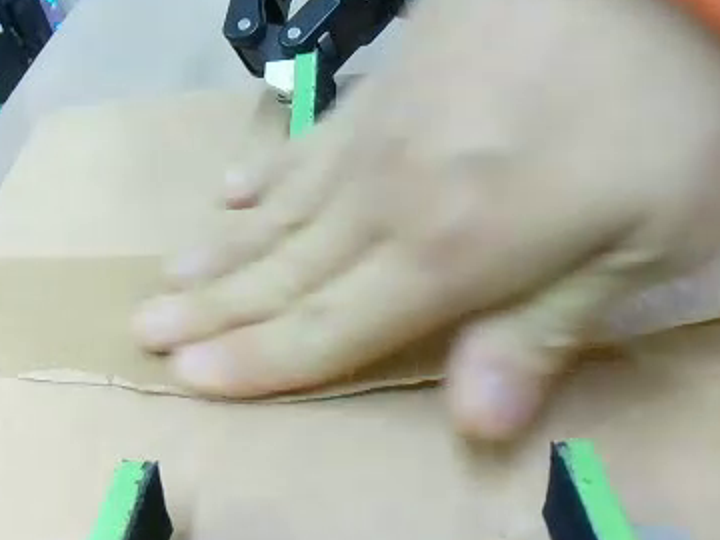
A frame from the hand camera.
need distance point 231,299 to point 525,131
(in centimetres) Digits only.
8.9
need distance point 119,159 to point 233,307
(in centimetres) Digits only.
10.6
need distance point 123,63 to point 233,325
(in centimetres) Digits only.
40.3
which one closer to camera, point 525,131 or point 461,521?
point 525,131
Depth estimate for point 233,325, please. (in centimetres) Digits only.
18.6
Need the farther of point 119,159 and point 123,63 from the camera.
point 123,63
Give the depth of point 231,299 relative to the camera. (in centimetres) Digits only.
18.6
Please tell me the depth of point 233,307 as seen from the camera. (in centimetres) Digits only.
18.5
